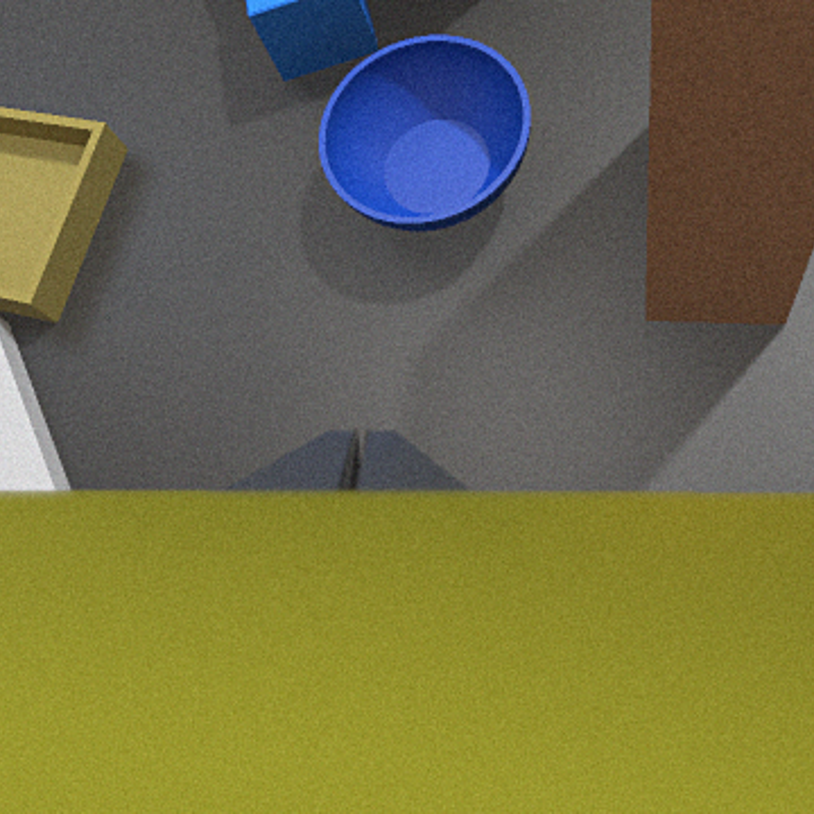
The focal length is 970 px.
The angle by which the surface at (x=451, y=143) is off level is 0°.
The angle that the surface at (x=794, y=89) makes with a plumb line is 0°.
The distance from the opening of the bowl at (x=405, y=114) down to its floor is 2.8 cm.
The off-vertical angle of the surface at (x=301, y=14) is 0°.
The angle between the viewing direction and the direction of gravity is 22°.
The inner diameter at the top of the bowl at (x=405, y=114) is 7.7 cm.
